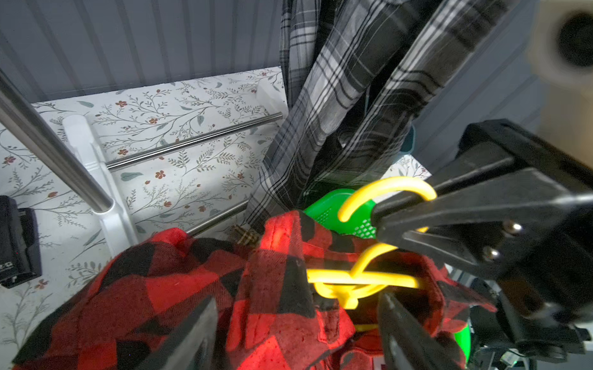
<question>How much distance separates the camera from the point at (x=188, y=247), in mm? Number only.</question>
<answer>185</answer>
<question>What distance is the point at (x=325, y=10) from the camera at, in mm? Number only.</question>
<answer>271</answer>
<question>How much farther from the viewer is the point at (x=217, y=185) than the point at (x=295, y=342), in mm? Number only.</question>
<answer>296</answer>
<question>Distance of the point at (x=216, y=211) from the lens, in mm? Number only.</question>
<answer>377</answer>
<question>Please compute the straight-line distance between the point at (x=243, y=160) and the point at (x=325, y=10). Use mm. Number only.</question>
<answer>285</answer>
<question>is the camera less than 100 millimetres away from the point at (x=84, y=137)
Yes or no?</question>
<answer>no</answer>
<question>What's the range from the camera to the point at (x=243, y=160), in mm? Number only.</question>
<answer>453</answer>
